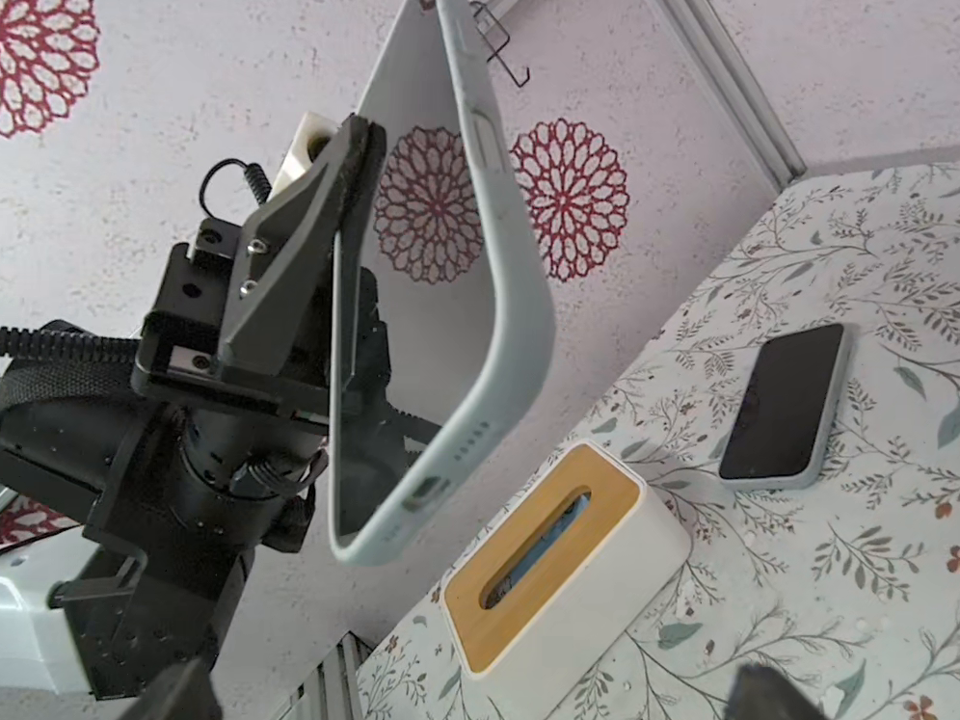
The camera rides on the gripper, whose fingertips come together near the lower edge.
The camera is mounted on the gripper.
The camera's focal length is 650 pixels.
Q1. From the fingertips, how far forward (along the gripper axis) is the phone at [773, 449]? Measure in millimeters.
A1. About 326 mm.

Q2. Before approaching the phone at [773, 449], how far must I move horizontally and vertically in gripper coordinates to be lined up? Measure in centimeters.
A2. Right 21 cm, down 19 cm.

